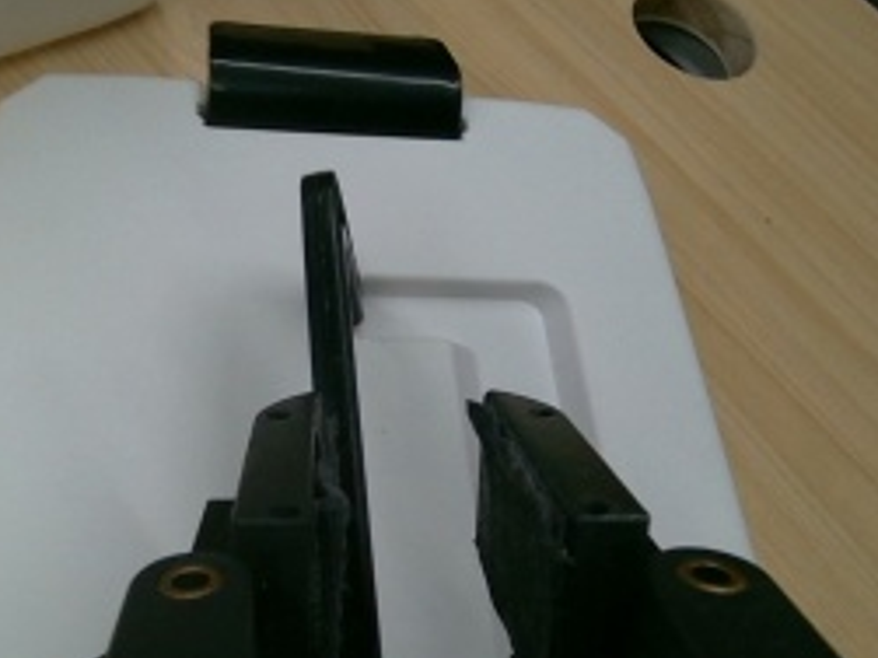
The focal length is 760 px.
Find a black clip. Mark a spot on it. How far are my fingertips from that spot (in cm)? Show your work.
Where the fingertips would meet: pixel (398, 446), depth ~ 11.2 cm
Black clip: pixel (334, 78), depth ~ 19.8 cm
Ahead = object depth - fingertip depth = 19.8 - 11.2 = 8.6 cm
Right of the fingertips ~ -1.0 cm
Down from the fingertips ~ -9.1 cm
Distance = sqrt(ahead**2 + right**2 + down**2) = sqrt(8.6**2 + (-1.0)**2 + (-9.1)**2) = 12.6 cm
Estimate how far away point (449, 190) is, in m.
0.200
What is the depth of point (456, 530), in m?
0.163
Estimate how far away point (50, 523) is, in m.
0.149
